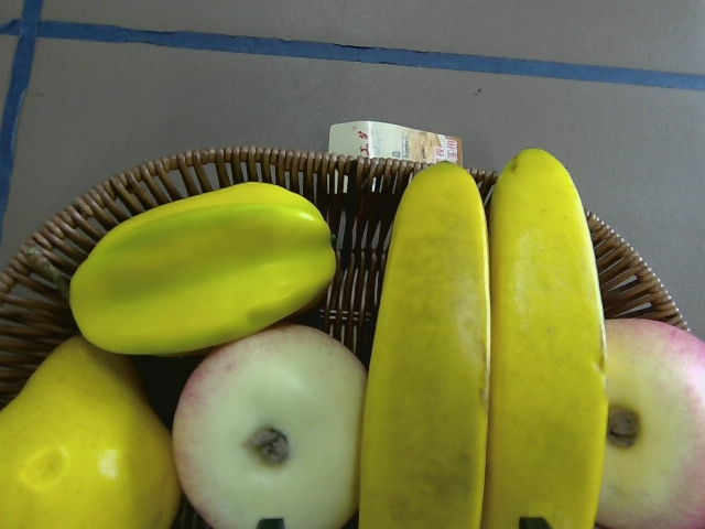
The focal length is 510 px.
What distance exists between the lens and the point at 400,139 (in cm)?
27.0

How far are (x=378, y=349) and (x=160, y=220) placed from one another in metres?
0.09

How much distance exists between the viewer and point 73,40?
269 millimetres

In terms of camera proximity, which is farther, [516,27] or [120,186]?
[516,27]

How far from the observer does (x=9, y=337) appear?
205 mm

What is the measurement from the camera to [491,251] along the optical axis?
165 millimetres

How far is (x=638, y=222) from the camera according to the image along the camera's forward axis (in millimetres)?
283

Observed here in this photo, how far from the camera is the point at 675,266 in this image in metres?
0.28

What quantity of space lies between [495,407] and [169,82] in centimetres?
23.1

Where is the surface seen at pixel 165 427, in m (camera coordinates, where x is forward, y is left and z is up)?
(0.192, 0.071, -0.062)

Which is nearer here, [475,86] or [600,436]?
[600,436]

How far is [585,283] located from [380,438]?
0.08 meters

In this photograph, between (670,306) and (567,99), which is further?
(567,99)

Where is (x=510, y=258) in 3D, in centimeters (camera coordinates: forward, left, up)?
(15.9, -4.9, 0.1)

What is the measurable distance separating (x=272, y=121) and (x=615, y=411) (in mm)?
207

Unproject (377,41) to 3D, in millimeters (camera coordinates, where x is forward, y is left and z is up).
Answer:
(287, -13, 125)

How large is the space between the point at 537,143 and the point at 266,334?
0.19 metres

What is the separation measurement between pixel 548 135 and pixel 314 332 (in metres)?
0.18

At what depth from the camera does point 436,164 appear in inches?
7.41

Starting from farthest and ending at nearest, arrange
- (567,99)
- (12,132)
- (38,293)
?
(567,99)
(12,132)
(38,293)

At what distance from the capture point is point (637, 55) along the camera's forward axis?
302 millimetres

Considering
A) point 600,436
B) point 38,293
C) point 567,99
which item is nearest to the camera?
point 600,436

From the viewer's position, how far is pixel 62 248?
20.9 centimetres
